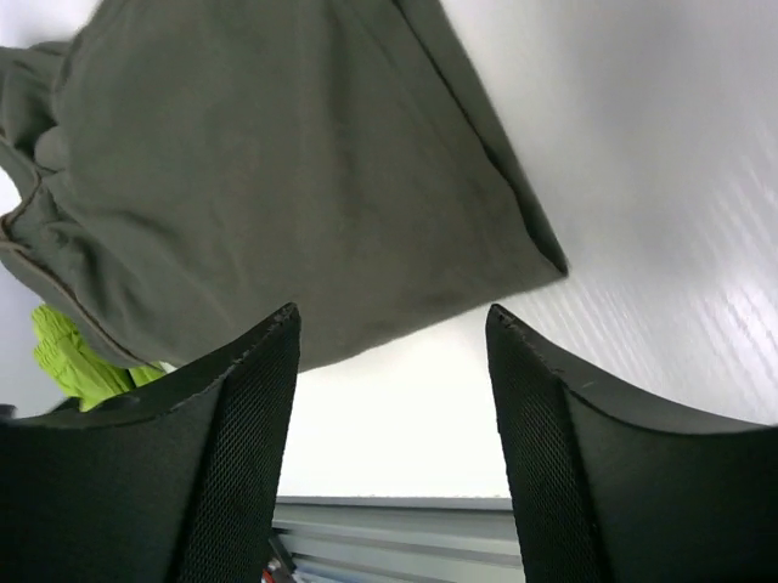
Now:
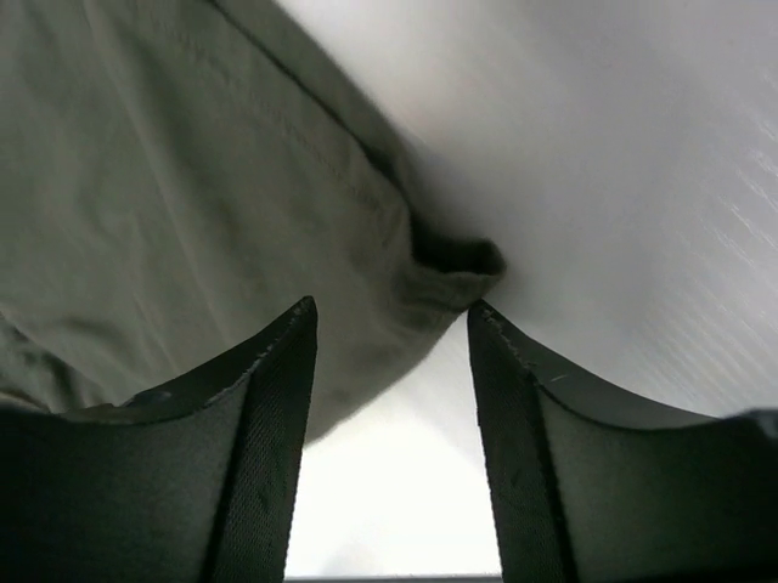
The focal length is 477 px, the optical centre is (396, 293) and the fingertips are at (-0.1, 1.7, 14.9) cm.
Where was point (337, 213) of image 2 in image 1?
[442, 185]
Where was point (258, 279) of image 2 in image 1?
[354, 219]
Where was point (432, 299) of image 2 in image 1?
[519, 265]
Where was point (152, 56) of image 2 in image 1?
[341, 31]
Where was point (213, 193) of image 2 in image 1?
[345, 143]
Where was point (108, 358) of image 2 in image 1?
[162, 255]
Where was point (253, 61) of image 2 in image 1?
[417, 59]
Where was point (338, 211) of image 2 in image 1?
[444, 185]
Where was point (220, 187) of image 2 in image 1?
[352, 140]
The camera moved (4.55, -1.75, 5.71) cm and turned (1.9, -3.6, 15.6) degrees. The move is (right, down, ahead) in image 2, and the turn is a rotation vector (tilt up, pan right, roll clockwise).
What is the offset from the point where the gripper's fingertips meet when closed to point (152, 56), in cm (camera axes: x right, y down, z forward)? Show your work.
In image 1: (341, 31)
Lens distortion: small
Corrected for the turn = (341, 31) rotated by (-1.9, 3.6, -15.6) degrees = (307, 73)
Parallax in x = 307 - 152 = 155 px
Pixels from centre = 307 - 396 = -89 px
Depth = (focal length * move right - pixels from centre * move ahead) / parallax = (477 * 4.55 - (-89) * 5.71) / 155 = (2170.35 - (-508.19)) / 155 = 2678.54 / 155 = 17.3 cm
Right of the camera ~ -9.0 cm
Down from the camera ~ -8.7 cm
Offset = (right, down, depth) - fingertips = (-9.0, -8.7, 17.3) - (-0.1, 1.7, 14.9) = (-8.9, -10.4, 2.4) cm
Is that point where the fingertips would close? no
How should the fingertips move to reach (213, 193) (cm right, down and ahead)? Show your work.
In image 1: (345, 143)
Lens distortion: small
Corrected for the turn = (345, 143) rotated by (-1.9, 3.6, -15.6) degrees = (339, 176)
Parallax in x = 339 - 213 = 126 px
Pixels from centre = 339 - 396 = -57 px
Depth = (focal length * move right - pixels from centre * move ahead) / parallax = (477 * 4.55 - (-57) * 5.71) / 126 = (2170.35 - (-325.47)) / 126 = 2495.82 / 126 = 19.8 cm
Right of the camera = (x - centre x) * depth / focal length = (213 - 396) * 19.8 / 477 = -7.6 cm
Down from the camera = (y - centre y) * depth / focal length = (193 - 293) * 19.8 / 477 = -4.2 cm
Offset = (right, down, depth) - fingertips = (-7.6, -4.2, 19.8) - (-0.1, 1.7, 14.9) = (-7.5, -5.9, 4.9) cm
Is that point where the fingertips would close? no
